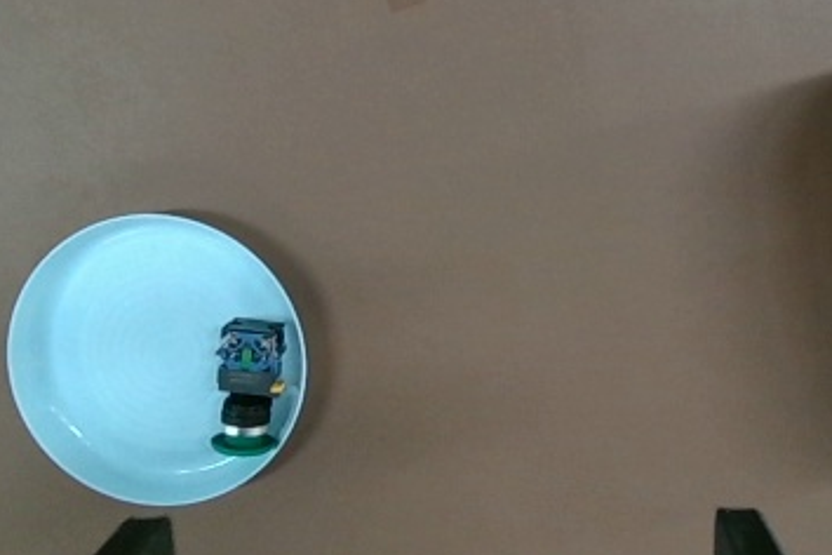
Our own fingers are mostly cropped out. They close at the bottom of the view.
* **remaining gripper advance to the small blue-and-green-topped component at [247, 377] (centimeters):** 37.4
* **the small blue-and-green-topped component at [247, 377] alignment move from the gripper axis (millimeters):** left: 146; down: 87
